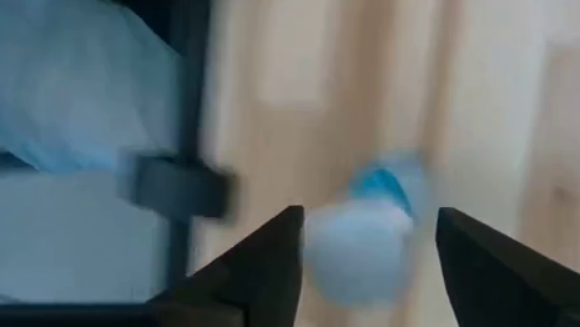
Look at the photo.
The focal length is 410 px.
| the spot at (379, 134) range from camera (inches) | 6.7 |
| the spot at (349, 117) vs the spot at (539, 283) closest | spot at (539, 283) |
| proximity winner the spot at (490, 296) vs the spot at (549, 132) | spot at (490, 296) |
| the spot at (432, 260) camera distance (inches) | 6.5 |
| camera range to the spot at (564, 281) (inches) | 2.4 |
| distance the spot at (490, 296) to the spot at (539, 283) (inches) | 0.6 |
